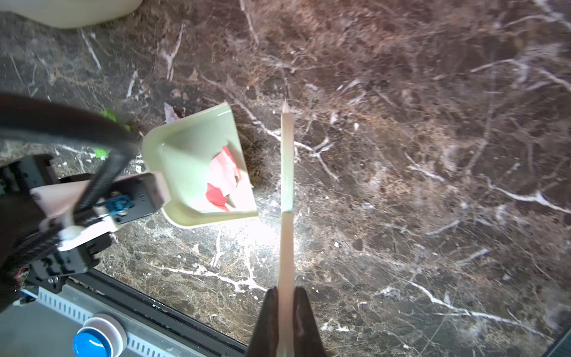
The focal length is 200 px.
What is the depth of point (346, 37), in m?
0.243
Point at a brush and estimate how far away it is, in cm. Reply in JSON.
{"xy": [286, 279], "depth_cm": 8.6}
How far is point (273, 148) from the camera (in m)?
0.281
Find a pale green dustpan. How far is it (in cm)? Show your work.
Pixel: (181, 145)
Opposite edges: (183, 118), (210, 223)
Apparent size = √((210 − 183)² + (223 − 118)²) = 108 px
Physical size ≈ 13.2 cm
Depth = focal length × physical size ÷ apparent size = 200 × 13.2 ÷ 108 = 24.4 cm
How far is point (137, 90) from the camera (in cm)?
29.5
